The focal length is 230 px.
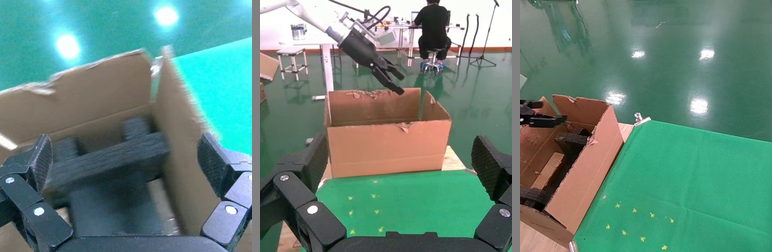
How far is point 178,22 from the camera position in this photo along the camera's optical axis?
1.752 ft

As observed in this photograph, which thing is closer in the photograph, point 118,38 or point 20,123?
point 20,123

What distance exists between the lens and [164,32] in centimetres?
52.5

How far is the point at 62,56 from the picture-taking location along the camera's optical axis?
50.7 centimetres

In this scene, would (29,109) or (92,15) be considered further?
(92,15)

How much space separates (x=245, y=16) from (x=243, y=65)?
5.31 inches

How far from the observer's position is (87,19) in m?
0.54

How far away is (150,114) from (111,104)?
0.07m

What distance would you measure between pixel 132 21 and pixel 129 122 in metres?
0.31

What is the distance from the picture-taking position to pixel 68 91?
0.27 meters

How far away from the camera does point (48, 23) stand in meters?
0.54

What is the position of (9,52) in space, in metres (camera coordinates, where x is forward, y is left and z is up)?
(0.514, 0.273, 0.172)

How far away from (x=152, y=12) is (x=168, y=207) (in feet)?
1.43

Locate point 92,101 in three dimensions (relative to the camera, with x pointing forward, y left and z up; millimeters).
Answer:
(299, 45, 33)

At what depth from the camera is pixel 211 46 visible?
1.684ft

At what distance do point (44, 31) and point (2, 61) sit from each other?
0.12m

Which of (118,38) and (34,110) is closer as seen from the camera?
(34,110)

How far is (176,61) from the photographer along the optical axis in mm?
499

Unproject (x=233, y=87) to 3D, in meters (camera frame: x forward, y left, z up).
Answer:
(0.476, -0.215, 0.077)

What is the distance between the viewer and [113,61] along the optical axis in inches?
10.42

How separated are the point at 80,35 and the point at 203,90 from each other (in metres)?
0.30
